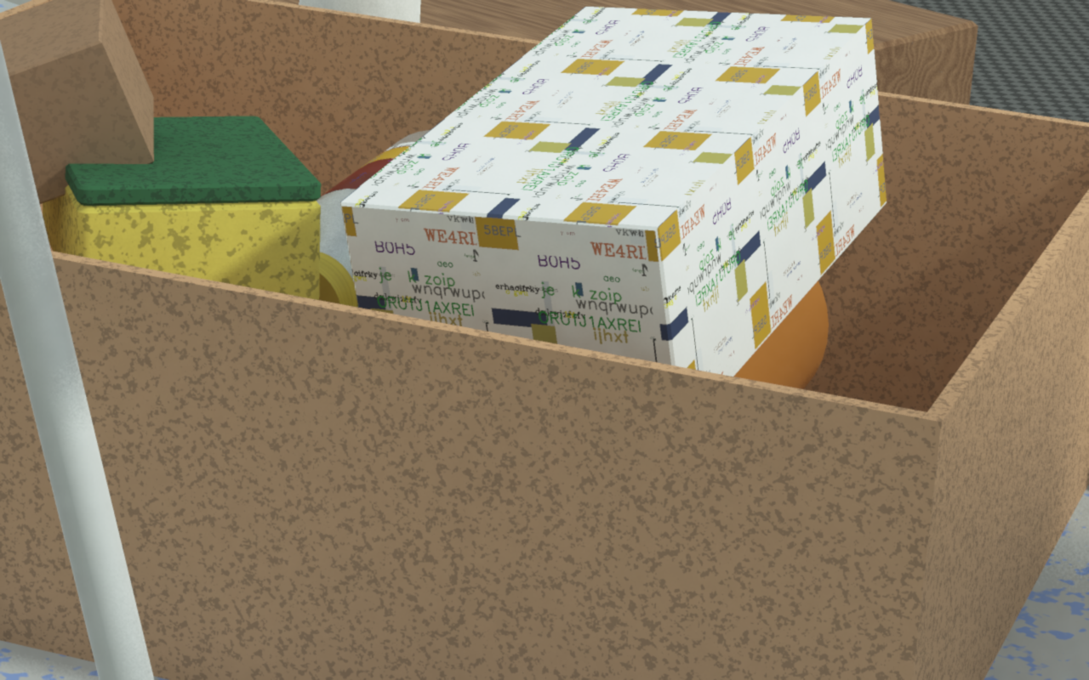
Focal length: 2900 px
Could you estimate how far the box near (635, 186) is from the camera in millimetres? Just the number. 794
Say the depth of the sponge near (199, 207). Give it in millimetres. Just the number. 868
How far is the box near (635, 186) located from the sponge near (199, 207) in millimetres? Just the number. 147
